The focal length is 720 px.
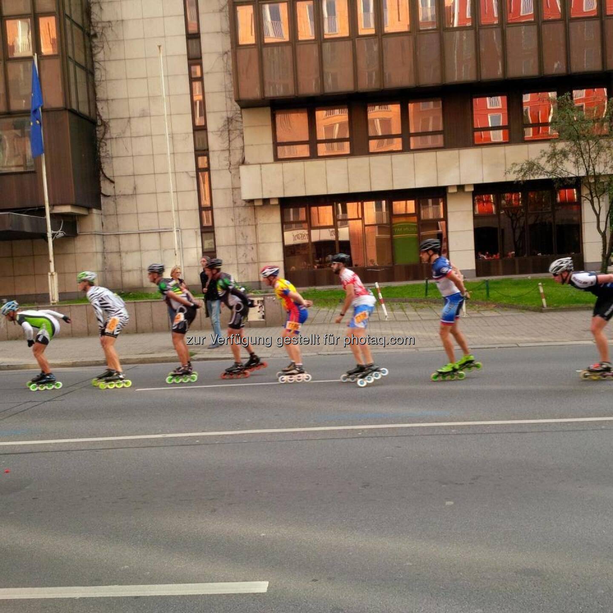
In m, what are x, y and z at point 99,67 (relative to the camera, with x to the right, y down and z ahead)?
(-9.03, -10.44, 31.30)

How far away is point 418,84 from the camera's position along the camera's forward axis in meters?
28.6

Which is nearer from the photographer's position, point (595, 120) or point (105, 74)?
point (595, 120)

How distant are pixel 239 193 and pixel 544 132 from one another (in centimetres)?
1320

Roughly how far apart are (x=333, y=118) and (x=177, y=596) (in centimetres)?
2834

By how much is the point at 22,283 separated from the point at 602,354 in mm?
26949

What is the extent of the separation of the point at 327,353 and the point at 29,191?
18.4 m

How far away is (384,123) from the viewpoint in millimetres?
30297

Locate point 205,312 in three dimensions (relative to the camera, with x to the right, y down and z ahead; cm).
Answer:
(-286, 17, 2028)

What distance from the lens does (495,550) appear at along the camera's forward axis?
428 centimetres

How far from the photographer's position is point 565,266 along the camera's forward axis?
9695 mm

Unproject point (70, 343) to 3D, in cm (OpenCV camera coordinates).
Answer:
(-620, 98, 1886)

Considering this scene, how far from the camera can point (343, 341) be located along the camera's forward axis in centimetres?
1703

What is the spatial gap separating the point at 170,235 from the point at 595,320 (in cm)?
2443

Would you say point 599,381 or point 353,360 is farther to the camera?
point 353,360

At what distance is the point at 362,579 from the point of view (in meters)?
4.01

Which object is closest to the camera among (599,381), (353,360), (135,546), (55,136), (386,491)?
(135,546)

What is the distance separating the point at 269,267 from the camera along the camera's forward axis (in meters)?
11.6

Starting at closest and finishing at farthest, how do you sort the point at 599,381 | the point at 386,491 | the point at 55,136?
the point at 386,491
the point at 599,381
the point at 55,136

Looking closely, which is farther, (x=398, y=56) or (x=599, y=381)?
(x=398, y=56)

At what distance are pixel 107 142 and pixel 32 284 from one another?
6.98 meters

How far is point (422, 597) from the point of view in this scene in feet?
12.3

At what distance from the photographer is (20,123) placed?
2850 cm
